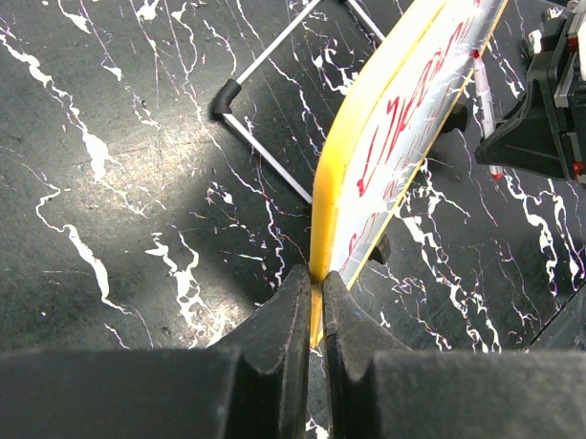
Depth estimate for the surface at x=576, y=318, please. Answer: 44.9cm
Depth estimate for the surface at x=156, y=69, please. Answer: 27.6cm
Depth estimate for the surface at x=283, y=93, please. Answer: 31.1cm
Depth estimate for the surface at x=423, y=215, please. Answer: 36.0cm
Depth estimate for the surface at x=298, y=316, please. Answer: 9.6cm
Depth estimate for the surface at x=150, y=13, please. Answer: 27.6cm
